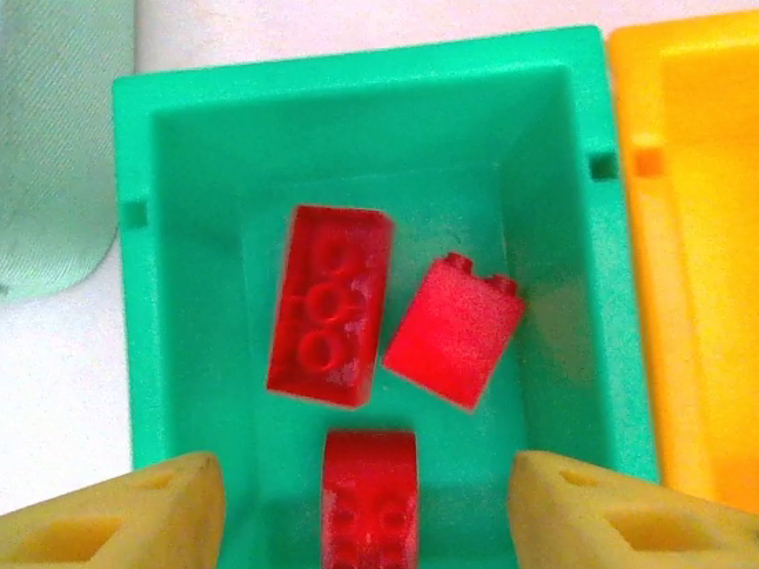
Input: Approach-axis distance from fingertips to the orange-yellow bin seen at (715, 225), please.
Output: 11.6 centimetres
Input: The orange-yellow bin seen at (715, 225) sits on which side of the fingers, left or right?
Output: Right
